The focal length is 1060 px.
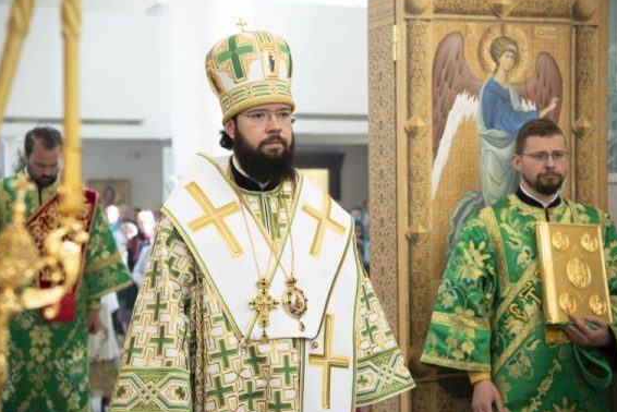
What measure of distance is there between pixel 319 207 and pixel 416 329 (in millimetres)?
1429

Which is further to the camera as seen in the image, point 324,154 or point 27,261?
point 324,154

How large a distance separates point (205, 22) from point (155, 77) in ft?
16.9

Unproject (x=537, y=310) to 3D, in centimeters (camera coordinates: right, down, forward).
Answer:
(88, 40, 406)

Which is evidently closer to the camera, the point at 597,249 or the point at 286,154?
the point at 286,154

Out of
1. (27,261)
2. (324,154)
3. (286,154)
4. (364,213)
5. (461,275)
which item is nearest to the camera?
(27,261)

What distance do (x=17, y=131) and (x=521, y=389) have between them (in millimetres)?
11820

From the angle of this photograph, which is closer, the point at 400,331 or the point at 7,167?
the point at 400,331

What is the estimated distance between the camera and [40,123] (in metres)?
14.8

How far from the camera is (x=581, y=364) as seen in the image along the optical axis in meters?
4.06

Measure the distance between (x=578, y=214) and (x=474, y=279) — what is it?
550mm

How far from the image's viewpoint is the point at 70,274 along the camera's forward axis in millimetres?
1560

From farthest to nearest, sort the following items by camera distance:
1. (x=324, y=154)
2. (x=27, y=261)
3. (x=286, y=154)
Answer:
(x=324, y=154) > (x=286, y=154) > (x=27, y=261)

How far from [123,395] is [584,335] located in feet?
6.32

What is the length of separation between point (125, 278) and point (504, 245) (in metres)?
1.83

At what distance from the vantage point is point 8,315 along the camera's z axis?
1585 mm

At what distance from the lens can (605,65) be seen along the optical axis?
477 centimetres

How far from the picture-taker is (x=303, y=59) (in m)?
13.7

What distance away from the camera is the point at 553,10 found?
15.4 ft

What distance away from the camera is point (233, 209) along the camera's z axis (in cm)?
309

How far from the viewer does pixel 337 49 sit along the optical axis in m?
13.9

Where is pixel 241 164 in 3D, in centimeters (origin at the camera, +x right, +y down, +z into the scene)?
(-20, -12, 309)

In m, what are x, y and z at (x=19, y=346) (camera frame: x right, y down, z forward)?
(-1.30, 0.63, 4.77)
